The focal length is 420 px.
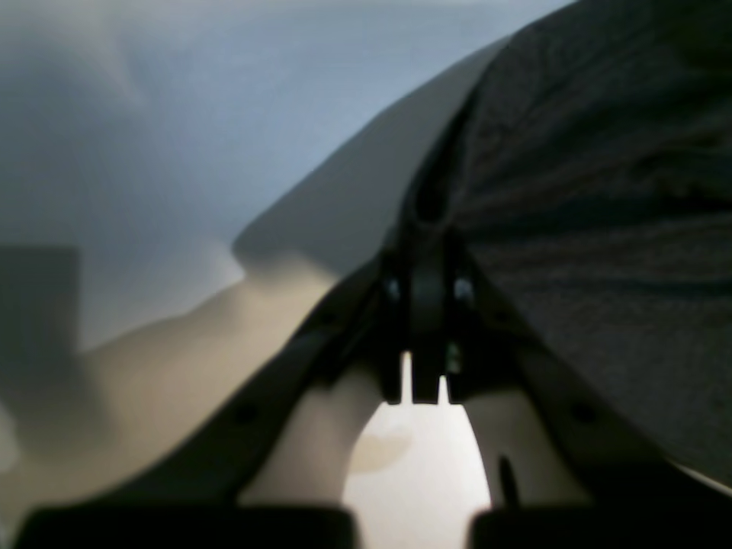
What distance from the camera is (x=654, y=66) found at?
0.422 ft

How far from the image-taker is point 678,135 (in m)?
0.131

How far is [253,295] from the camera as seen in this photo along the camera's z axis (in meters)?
0.134

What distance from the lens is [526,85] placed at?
0.414ft

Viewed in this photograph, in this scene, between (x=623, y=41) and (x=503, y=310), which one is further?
(x=623, y=41)

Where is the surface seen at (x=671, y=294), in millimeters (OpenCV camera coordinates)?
(111, 7, 138)

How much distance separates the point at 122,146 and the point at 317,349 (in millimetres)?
89

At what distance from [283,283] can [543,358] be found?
8.8 centimetres

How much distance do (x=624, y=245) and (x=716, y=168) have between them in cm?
4.6

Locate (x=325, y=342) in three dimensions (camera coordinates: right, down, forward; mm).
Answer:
(-7, 12, 75)

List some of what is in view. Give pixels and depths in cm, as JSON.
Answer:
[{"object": "t-shirt", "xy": [685, 229], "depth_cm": 13.5}]

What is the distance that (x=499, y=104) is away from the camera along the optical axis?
0.125 m

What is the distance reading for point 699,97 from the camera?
0.130 metres

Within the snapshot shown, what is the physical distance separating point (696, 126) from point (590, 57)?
0.046 metres

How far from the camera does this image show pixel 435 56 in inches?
5.34

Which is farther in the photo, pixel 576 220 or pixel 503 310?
pixel 576 220

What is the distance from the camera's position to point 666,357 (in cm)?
14.3
